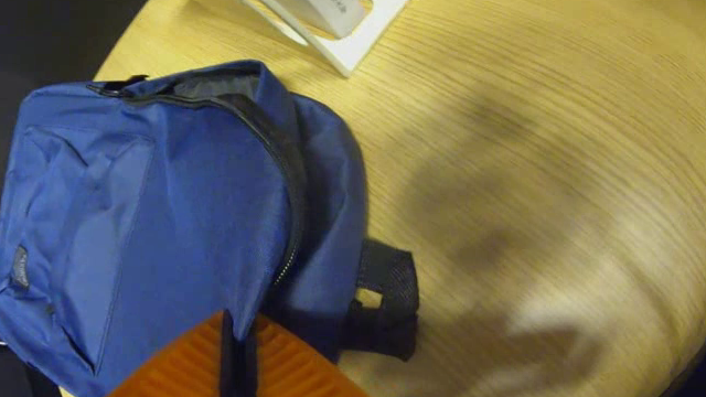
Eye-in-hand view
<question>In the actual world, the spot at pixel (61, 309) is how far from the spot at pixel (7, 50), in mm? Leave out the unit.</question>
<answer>443</answer>
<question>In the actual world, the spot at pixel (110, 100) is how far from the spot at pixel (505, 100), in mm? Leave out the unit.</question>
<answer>297</answer>
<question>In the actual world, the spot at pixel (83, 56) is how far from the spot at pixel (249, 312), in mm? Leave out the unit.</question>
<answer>559</answer>
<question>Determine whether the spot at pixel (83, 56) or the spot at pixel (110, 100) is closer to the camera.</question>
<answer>spot at pixel (110, 100)</answer>
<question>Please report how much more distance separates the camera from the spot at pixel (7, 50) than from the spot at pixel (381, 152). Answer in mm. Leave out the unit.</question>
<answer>61</answer>
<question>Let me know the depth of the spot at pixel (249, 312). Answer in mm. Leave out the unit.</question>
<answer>130</answer>
